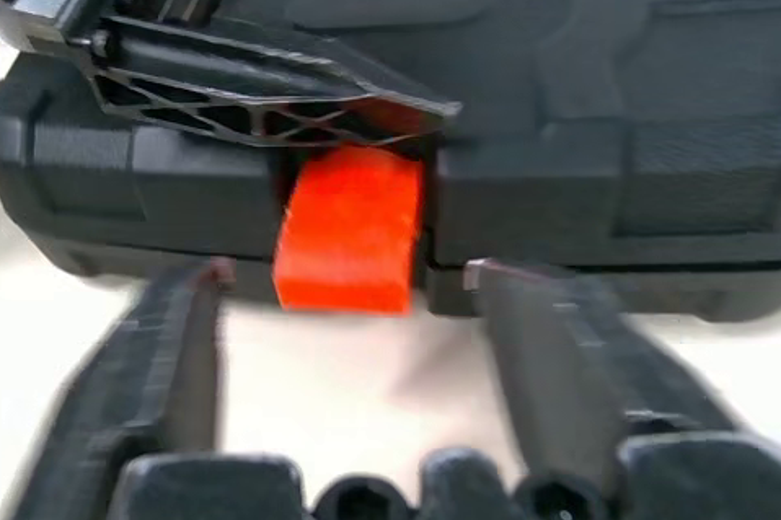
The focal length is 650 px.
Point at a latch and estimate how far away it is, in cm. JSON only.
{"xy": [348, 229], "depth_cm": 14.3}
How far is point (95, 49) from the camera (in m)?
0.13
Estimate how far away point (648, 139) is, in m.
0.13
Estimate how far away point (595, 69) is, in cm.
14.5
